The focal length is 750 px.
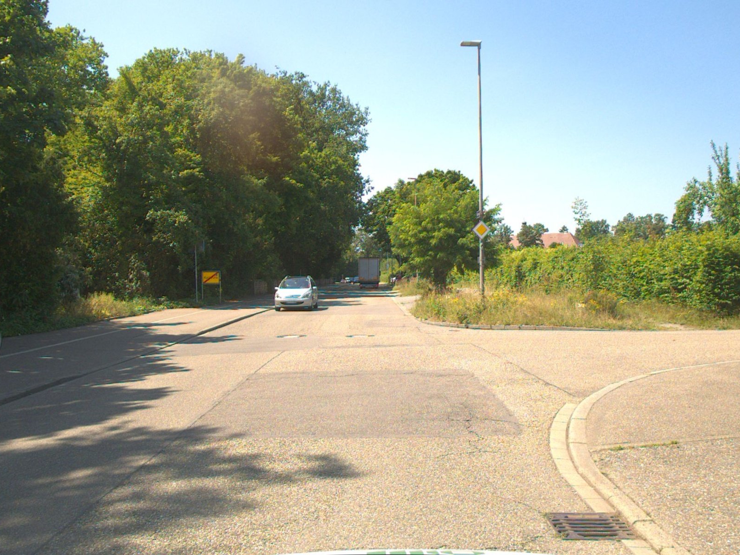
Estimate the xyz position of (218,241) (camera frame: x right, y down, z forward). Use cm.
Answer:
(-863, -196, 4288)

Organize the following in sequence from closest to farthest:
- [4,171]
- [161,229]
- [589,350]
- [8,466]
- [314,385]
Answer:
[8,466] → [314,385] → [589,350] → [4,171] → [161,229]

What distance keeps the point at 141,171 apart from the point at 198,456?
110 ft

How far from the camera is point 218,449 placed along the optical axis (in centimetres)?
671

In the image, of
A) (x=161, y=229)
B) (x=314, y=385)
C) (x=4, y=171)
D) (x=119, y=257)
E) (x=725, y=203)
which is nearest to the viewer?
(x=314, y=385)

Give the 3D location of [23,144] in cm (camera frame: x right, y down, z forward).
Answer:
(-960, -350, 2089)

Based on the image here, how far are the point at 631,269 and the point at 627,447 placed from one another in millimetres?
19188

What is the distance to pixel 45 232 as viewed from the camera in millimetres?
21172

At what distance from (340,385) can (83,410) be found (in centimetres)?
329

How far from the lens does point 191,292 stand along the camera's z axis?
4539 centimetres

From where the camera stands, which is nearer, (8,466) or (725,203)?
(8,466)

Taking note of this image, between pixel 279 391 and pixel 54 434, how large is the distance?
274 centimetres

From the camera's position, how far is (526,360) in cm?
1244

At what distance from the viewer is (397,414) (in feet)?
26.1

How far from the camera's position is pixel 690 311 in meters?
19.1

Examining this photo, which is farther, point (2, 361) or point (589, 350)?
point (2, 361)

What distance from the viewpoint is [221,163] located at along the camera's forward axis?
41955mm

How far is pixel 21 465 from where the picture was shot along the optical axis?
21.7ft

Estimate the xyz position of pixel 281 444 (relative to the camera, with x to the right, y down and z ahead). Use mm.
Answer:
(-801, 1452, 6836)

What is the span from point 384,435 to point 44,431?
3893 millimetres

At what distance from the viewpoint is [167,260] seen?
38.2 m

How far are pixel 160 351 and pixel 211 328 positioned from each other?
6.03 m

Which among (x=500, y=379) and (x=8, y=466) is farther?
(x=500, y=379)
